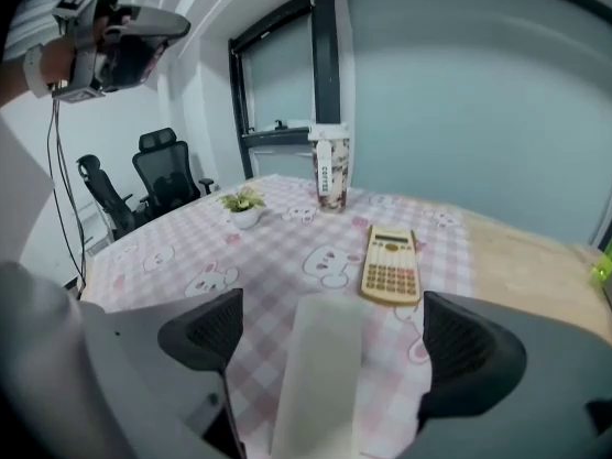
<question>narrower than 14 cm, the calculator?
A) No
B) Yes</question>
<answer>B</answer>
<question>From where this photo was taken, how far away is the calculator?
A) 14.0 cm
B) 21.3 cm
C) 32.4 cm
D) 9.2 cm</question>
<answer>B</answer>
